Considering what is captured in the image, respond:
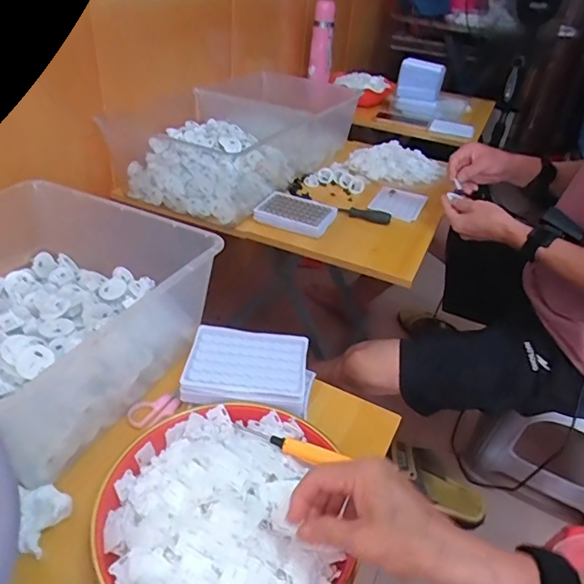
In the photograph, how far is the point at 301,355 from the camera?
563mm

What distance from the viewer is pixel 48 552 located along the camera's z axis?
1.542ft

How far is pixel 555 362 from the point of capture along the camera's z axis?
797 mm

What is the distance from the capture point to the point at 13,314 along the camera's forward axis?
1.667 feet

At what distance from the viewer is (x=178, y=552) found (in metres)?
0.37

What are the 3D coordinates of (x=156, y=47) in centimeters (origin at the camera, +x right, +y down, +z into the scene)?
(-29.6, -53.6, 107.7)

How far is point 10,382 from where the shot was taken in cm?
44.8

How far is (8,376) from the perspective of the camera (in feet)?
1.48

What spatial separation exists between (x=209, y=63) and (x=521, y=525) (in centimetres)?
118.9

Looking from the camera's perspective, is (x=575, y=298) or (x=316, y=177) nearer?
(x=575, y=298)

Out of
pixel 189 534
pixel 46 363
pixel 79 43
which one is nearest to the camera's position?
pixel 189 534

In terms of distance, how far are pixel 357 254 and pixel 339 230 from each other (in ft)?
0.21

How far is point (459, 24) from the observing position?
135.3cm

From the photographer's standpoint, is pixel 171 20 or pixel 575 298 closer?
pixel 575 298

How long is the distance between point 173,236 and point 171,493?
293mm

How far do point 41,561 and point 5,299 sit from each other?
278 millimetres

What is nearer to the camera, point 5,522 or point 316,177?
point 5,522

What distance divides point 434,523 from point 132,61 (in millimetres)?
1080

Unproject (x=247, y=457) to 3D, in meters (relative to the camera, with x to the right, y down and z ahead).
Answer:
(-0.040, 0.150, 0.443)

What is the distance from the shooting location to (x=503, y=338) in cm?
83.8

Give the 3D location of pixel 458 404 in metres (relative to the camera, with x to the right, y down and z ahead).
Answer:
(0.285, 0.193, 0.839)

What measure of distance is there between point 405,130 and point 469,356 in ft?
2.44

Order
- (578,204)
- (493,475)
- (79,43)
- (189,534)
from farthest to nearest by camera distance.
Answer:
(493,475), (578,204), (79,43), (189,534)
